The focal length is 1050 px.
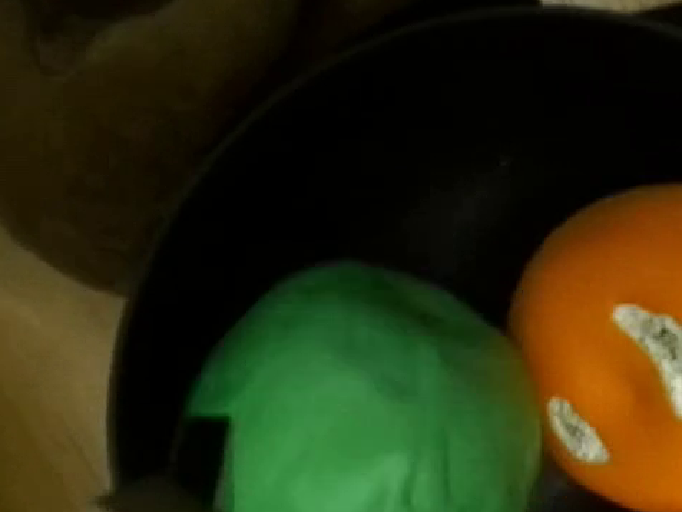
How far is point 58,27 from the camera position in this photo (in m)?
0.22

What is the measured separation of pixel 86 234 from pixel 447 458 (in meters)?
0.09

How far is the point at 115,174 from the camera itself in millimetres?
219

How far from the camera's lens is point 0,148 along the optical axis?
0.22 meters

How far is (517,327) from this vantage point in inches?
9.42

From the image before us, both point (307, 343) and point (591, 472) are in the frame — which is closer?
point (307, 343)

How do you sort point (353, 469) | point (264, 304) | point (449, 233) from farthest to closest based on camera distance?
point (449, 233) → point (264, 304) → point (353, 469)

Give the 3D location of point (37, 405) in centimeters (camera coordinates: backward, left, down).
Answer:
(-27.1, 7.9, 3.9)

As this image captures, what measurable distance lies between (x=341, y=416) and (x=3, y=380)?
109mm

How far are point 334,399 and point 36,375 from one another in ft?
0.33

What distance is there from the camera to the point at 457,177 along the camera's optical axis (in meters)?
0.26

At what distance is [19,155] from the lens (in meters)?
0.22

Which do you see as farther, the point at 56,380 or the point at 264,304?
the point at 56,380

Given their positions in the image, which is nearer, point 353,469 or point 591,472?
point 353,469

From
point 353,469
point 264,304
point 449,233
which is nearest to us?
point 353,469

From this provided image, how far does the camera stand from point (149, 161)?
219 mm

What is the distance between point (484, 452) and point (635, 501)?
0.04 metres

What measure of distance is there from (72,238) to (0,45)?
44 mm

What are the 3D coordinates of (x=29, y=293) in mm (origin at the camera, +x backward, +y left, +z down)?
(-266, 80, 10)

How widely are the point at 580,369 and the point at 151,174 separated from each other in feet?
0.33

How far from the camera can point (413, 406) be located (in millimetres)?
206

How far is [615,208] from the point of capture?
0.758 feet

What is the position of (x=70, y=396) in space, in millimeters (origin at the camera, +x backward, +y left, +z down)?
(-272, 71, 37)
